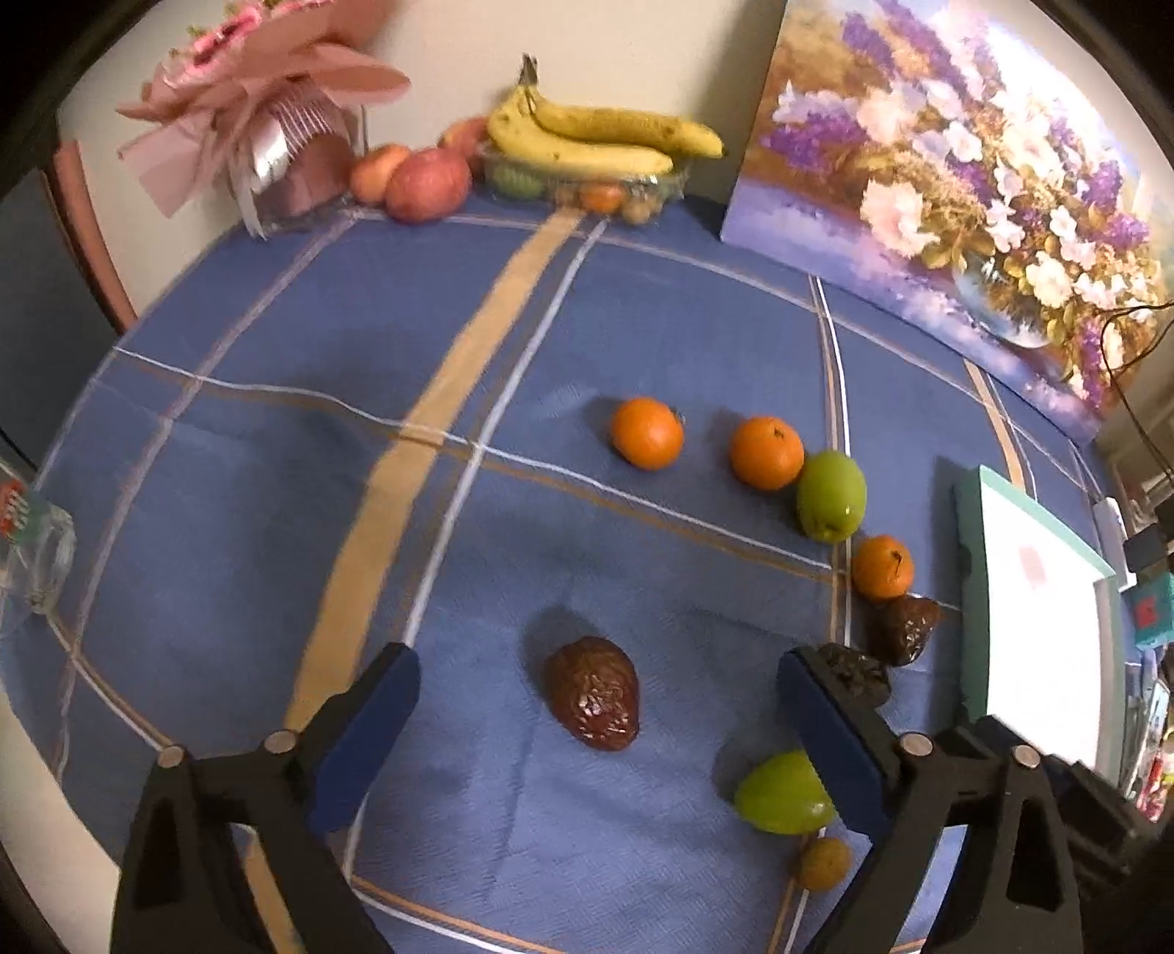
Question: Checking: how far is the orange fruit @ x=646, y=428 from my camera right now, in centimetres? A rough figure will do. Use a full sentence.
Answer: In this image, the depth of the orange fruit @ x=646, y=428 is roughly 20 centimetres.

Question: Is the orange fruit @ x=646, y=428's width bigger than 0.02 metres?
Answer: Yes

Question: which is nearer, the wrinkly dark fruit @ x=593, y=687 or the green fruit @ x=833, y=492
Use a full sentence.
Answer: Between the wrinkly dark fruit @ x=593, y=687 and the green fruit @ x=833, y=492, the one more in the foreground is the wrinkly dark fruit.

